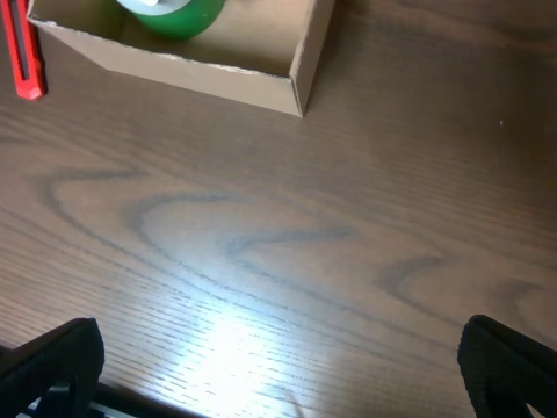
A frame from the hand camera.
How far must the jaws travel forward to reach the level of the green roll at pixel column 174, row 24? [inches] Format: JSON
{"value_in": 11}
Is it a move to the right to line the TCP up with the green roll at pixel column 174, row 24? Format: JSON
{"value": false}
